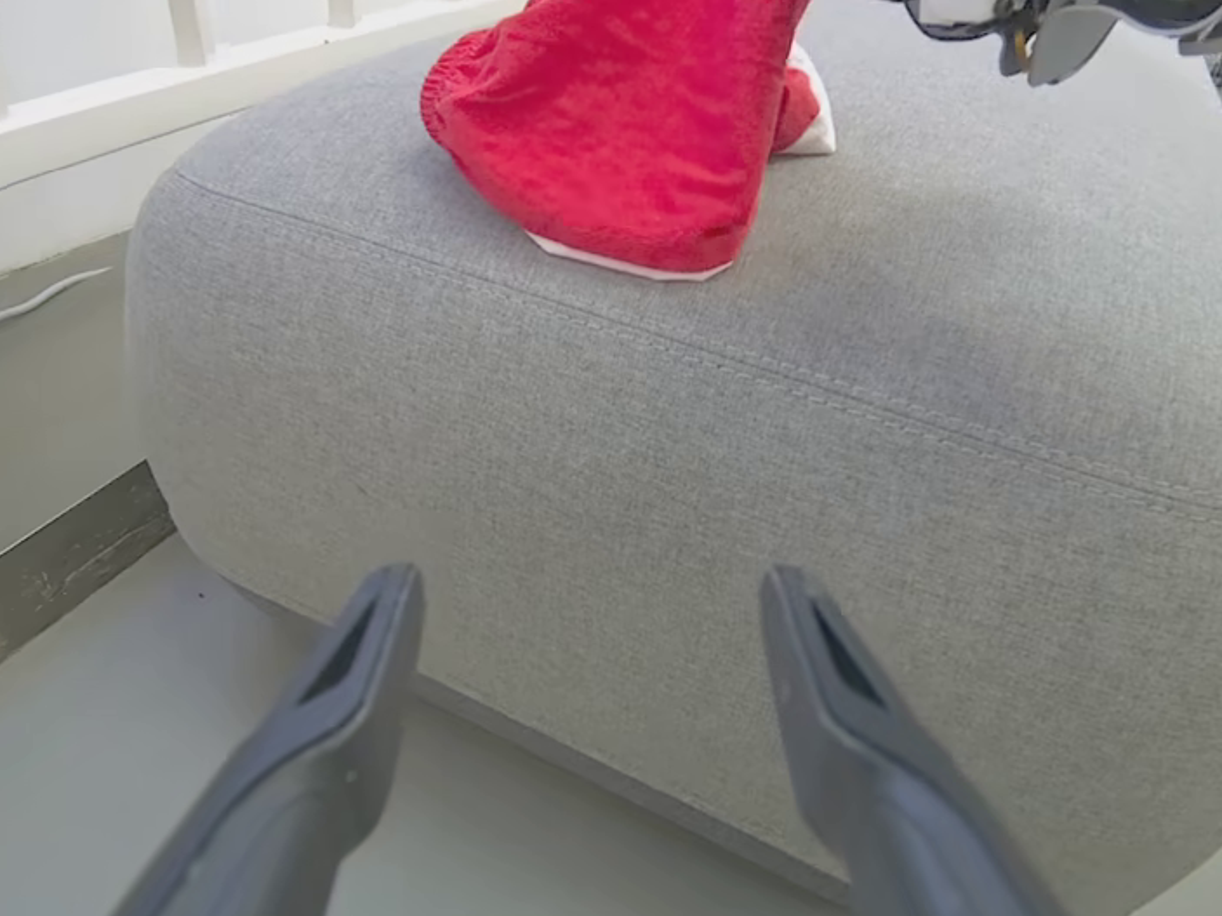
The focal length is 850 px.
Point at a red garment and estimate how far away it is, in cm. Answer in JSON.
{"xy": [612, 110], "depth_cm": 30.4}
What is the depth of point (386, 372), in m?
0.339
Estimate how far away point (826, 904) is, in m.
0.480
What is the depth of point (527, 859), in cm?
48.2
